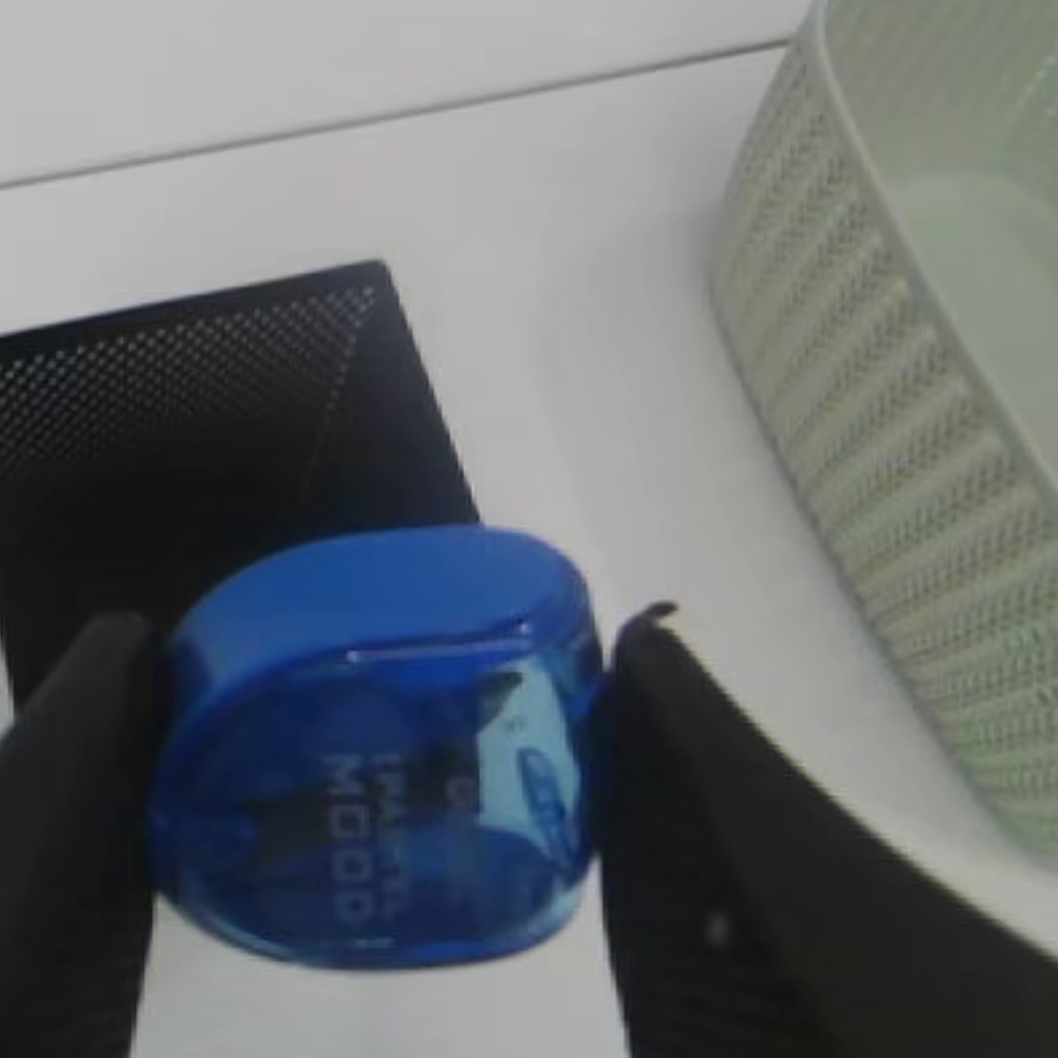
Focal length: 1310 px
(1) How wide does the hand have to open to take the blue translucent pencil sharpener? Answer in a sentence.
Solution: The blue translucent pencil sharpener is approximately 3 centimetres in width.
